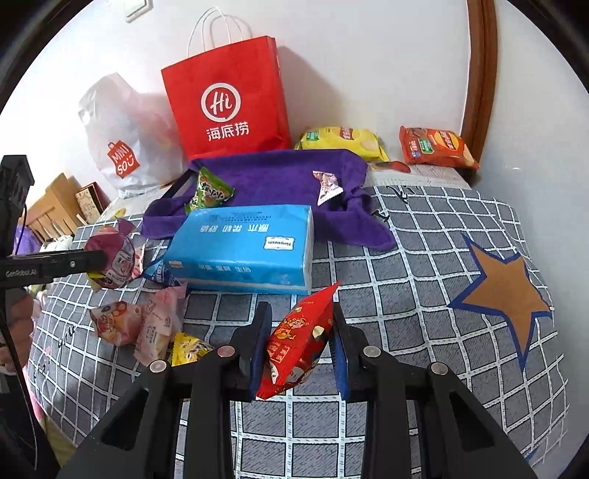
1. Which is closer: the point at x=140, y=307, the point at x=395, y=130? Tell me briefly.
The point at x=140, y=307 is closest.
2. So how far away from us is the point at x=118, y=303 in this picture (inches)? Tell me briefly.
I'd say 7.3 inches.
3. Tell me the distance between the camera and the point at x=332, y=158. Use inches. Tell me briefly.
The depth is 15.5 inches.
